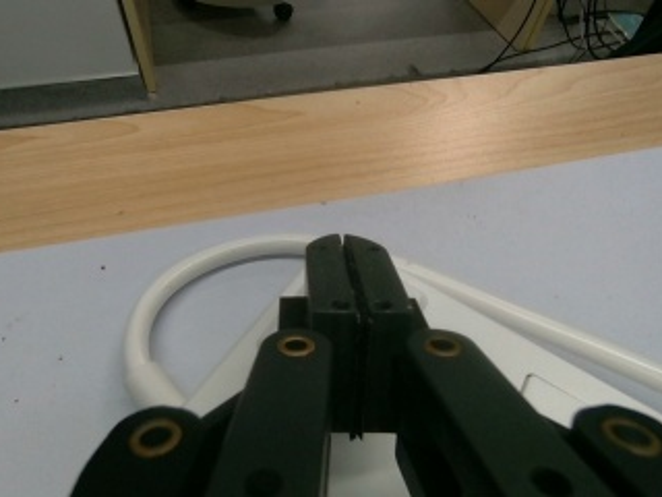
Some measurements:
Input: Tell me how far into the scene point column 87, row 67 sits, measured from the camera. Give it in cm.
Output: 110.9
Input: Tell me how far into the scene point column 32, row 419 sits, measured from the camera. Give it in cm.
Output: 11.6
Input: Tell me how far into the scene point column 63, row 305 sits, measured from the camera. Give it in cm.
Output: 13.7
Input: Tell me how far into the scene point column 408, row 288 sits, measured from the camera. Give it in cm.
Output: 10.6
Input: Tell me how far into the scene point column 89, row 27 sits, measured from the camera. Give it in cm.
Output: 103.5
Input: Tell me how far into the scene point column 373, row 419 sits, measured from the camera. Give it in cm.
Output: 7.9
